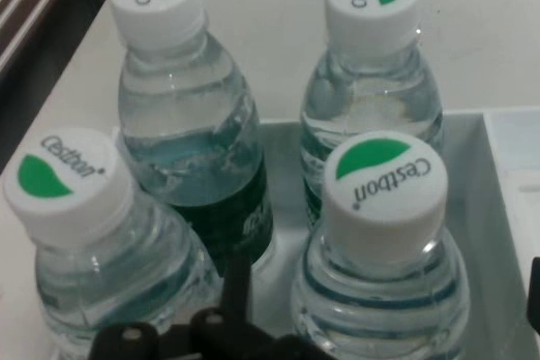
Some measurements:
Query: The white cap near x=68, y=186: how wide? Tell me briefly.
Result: About 2.9 centimetres across.
